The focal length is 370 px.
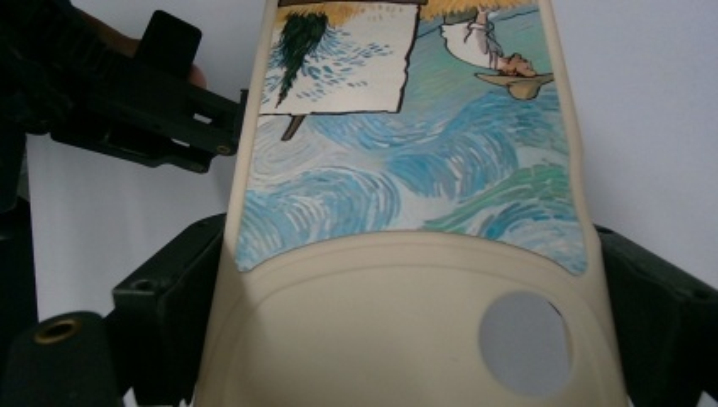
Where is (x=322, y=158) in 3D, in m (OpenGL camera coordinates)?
(-0.007, 0.009, -0.074)

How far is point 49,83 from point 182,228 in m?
0.11

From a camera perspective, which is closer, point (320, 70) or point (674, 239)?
point (320, 70)

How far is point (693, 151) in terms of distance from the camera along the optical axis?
181 millimetres

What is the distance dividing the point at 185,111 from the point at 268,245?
7.8 cm

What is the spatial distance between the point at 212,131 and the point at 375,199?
83 mm

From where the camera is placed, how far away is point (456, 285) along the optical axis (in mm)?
64

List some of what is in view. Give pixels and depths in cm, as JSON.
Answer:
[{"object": "case", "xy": [407, 204], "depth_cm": 6.9}]

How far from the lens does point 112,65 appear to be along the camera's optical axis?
11.9cm

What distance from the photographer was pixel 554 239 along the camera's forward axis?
0.07m

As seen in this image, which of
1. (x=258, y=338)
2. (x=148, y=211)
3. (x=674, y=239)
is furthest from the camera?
(x=148, y=211)

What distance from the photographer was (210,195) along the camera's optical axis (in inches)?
8.53

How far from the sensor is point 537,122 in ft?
0.24

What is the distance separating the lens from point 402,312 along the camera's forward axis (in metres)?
0.06

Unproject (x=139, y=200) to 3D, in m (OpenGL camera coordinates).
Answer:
(-0.134, 0.001, -0.224)

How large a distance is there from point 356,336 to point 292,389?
0.046 ft

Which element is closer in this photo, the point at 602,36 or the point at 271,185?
the point at 271,185

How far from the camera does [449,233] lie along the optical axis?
66 mm
